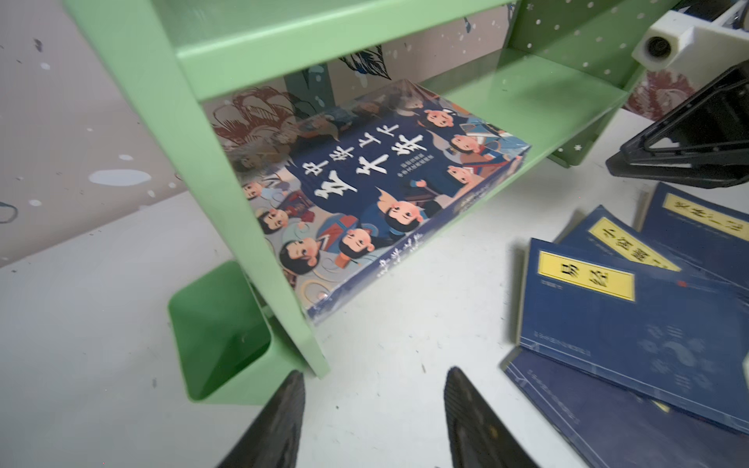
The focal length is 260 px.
Quick check: if the gripper pushes 24 cm straight ahead, do the fingertips stop short of the cartoon-covered book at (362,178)?
1) Yes
2) No
Answer: 2)
Is the yellow label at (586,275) to the right or left of the gripper in the image?
1) right
2) left
Answer: 1)
Is the cartoon-covered book offset from the gripper's forward axis by at most 5 cm?
1) No
2) Yes
Answer: 2)
Down or up: in the picture, where is the yellow label compared with the cartoon-covered book?
1) up
2) down
Answer: 2)
